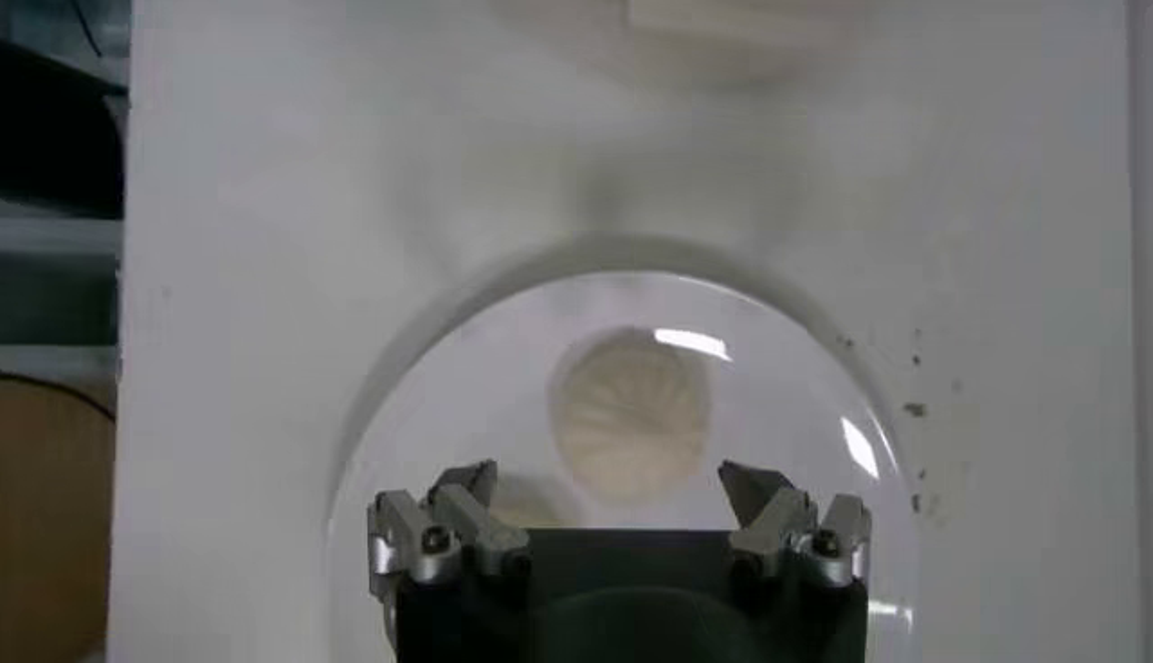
[request] What distance separates the pleated bun from the camera?
A. 23.4 in B. 12.9 in
[reply] B.
[request] What distance separates the plate from the camera?
A. 18.1 in B. 11.8 in
[reply] B.
[request] In this image, is the pleated bun narrower than 7 in?
A. Yes B. No
[reply] A.
